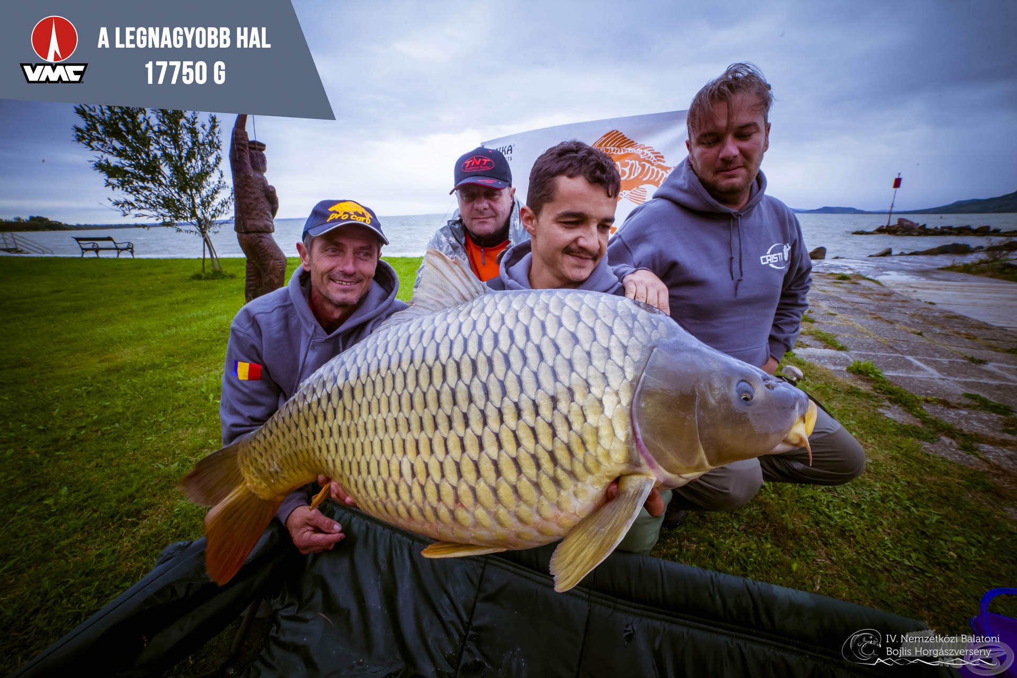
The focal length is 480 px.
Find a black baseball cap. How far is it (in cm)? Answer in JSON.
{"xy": [342, 217], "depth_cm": 110.3}
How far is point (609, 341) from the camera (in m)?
0.646
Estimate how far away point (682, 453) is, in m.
0.622
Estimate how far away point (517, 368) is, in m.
0.654
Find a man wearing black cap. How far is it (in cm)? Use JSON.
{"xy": [307, 335], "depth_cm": 109.6}
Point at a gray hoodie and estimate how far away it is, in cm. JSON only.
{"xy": [290, 351], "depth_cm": 110.0}
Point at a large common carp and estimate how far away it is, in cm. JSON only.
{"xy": [502, 423], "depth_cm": 65.1}
